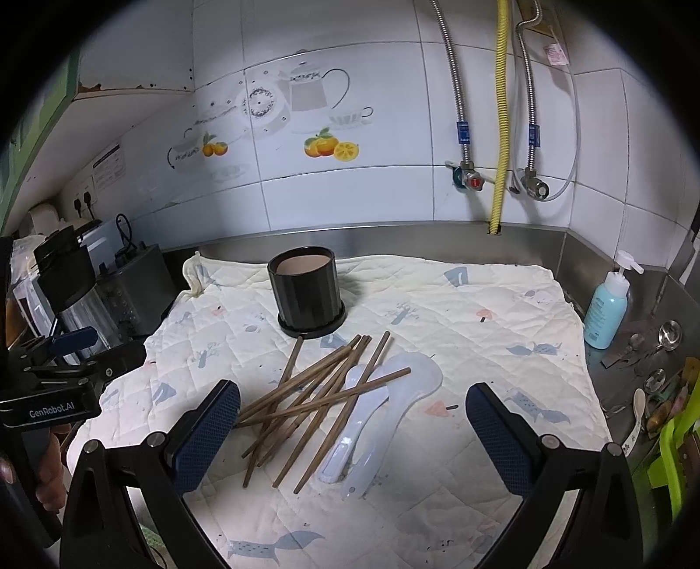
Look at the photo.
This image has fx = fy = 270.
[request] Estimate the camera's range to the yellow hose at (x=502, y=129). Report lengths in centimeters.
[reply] ~33.4 centimeters.
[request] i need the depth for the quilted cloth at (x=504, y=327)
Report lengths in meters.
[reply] ~0.368 meters.
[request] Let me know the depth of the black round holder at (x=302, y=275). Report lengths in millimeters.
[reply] ~354 millimeters.
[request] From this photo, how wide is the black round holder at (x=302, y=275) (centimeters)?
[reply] ~9.5 centimeters.
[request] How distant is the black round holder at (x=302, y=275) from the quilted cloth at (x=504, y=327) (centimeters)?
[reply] ~31.2 centimeters.
